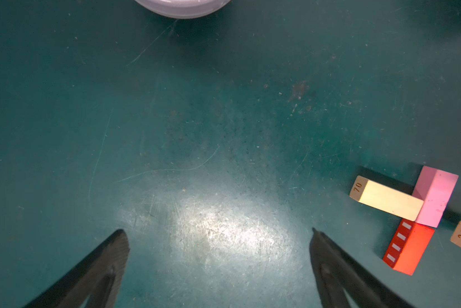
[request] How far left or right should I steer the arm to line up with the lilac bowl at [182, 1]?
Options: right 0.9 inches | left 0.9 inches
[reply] left 0.9 inches
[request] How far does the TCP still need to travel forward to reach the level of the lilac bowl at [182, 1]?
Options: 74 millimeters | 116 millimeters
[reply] 74 millimeters
